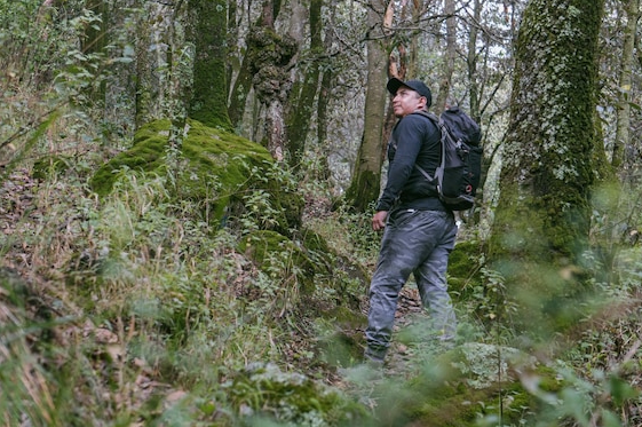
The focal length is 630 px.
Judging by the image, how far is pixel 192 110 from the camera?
8.83 m

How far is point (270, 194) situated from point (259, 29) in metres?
3.12

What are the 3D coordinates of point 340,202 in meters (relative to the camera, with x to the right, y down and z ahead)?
(0.40, -0.23, 12.89)

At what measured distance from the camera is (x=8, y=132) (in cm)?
484

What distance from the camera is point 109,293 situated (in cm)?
354

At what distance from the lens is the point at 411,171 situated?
5.41 m

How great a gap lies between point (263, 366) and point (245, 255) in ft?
10.4

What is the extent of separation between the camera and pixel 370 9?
1354 centimetres

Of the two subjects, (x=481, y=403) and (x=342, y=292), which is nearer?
(x=481, y=403)

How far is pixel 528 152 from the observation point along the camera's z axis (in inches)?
240

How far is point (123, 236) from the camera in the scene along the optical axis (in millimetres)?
4483

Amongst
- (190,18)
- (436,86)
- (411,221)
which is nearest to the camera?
(411,221)

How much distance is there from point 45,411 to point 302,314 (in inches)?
158

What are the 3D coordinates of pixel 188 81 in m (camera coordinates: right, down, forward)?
(-2.15, -2.13, 10.23)

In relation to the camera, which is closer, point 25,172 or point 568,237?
point 568,237

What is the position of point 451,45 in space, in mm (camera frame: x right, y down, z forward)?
(3505, -4522, 17088)

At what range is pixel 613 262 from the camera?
20.9ft

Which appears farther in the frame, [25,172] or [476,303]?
[25,172]

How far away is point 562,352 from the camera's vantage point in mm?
5248

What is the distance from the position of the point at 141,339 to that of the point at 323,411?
1058mm

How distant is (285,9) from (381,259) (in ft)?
25.3

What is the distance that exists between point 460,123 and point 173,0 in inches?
258

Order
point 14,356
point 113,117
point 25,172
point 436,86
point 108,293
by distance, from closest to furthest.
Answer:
point 14,356, point 108,293, point 25,172, point 113,117, point 436,86
